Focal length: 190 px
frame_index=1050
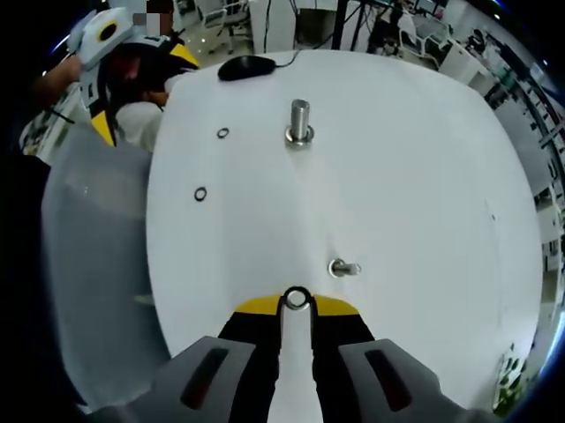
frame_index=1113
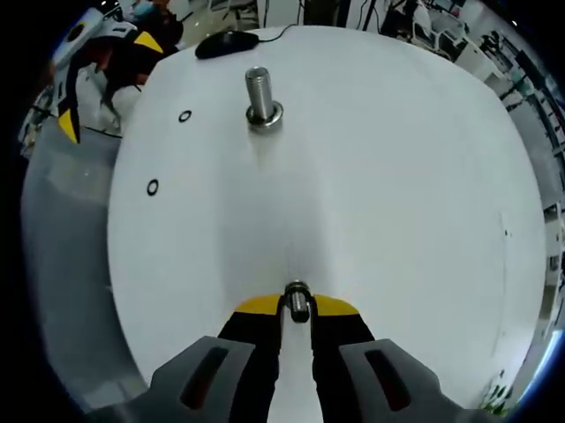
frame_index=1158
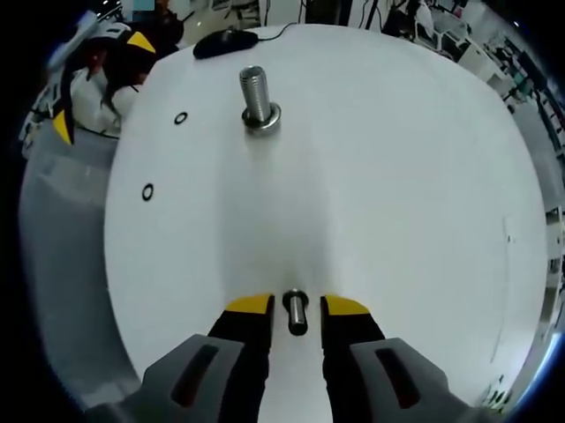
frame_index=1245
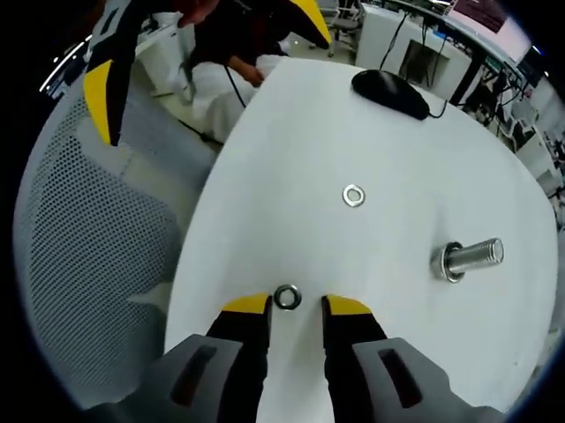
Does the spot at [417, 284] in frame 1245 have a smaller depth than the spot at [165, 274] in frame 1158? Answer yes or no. Yes.
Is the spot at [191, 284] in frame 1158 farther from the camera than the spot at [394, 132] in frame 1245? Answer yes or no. No.
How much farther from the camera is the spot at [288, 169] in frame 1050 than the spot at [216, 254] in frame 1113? 2.8 in.
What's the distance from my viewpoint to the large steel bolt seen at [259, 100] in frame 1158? 4.9 in.
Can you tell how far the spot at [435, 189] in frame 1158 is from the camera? 6.1 in.
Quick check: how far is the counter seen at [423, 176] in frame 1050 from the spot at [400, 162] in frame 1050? 1.7 in.
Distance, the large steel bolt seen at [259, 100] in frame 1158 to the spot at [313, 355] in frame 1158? 8.4 in.
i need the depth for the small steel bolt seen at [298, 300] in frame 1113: 4.7 in.
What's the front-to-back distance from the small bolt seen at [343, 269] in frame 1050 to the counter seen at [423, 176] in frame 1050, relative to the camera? 1.9 in.
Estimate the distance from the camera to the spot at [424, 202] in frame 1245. 5.7 in.
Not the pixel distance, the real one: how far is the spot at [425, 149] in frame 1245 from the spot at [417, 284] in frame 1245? 5.9 in.
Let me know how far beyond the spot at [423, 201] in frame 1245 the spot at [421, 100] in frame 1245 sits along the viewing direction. 0.9 in.
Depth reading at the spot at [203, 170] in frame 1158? 6.3 in.
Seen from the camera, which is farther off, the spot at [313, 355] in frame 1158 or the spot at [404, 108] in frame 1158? The spot at [404, 108] in frame 1158.
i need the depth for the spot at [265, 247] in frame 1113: 6.0 in.
